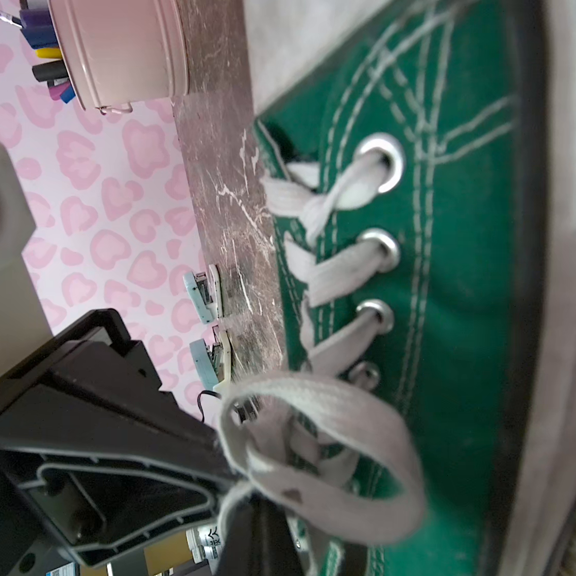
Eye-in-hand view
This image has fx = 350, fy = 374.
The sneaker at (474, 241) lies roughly 8 cm from the fingertips.
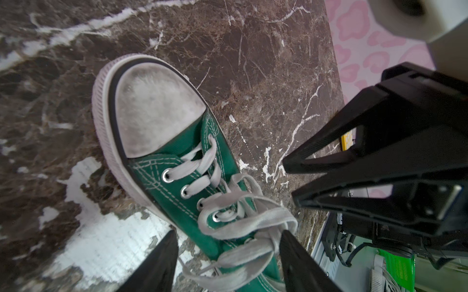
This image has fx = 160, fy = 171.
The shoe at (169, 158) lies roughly 6 cm from the fingertips.
